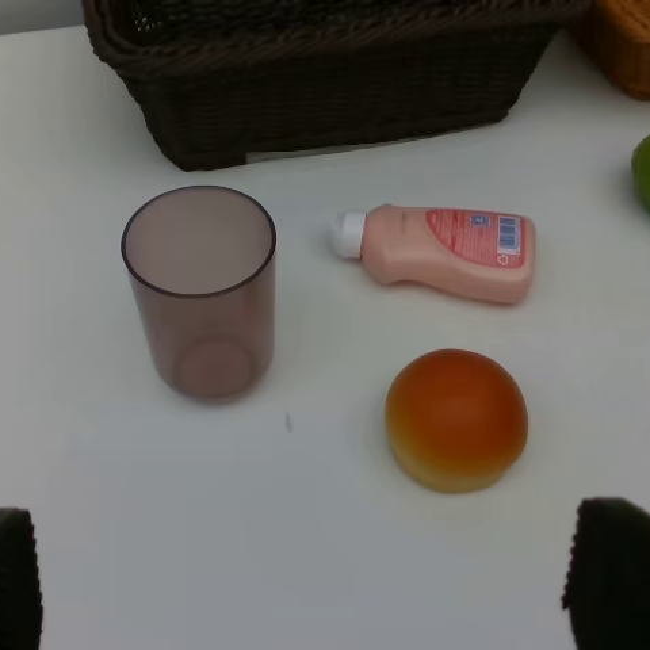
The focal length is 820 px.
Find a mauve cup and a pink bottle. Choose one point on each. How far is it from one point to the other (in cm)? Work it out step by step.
Mauve cup: at (198, 247), depth ≈ 39.0 cm
Pink bottle: at (471, 253), depth ≈ 44.8 cm
Gap across the image ≈ 14.3 cm
Depth gap = 44.8 - 39.0 = 5.8 cm
Total distance = sqrt(gap across the image^2 + depth gap^2) = sqrt(14.3^2 + 5.8^2) = 15.4 cm
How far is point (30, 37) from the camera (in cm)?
61.2
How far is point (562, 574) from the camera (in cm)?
37.6
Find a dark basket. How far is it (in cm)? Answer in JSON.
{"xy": [232, 80], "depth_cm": 46.4}
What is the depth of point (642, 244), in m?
0.50
